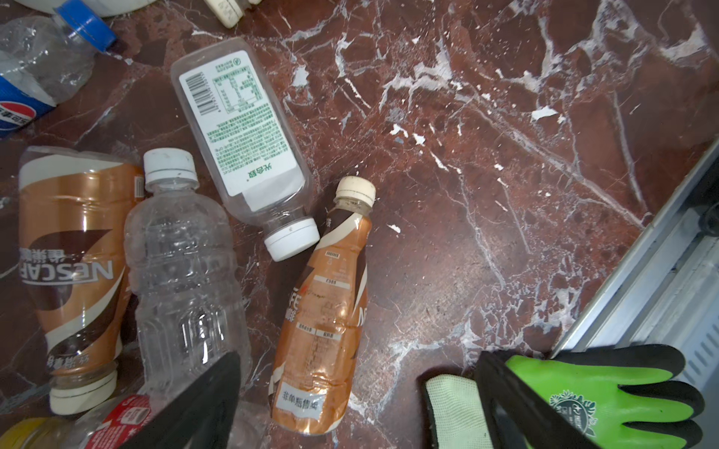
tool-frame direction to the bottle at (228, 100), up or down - up
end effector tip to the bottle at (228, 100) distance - 7.4 in
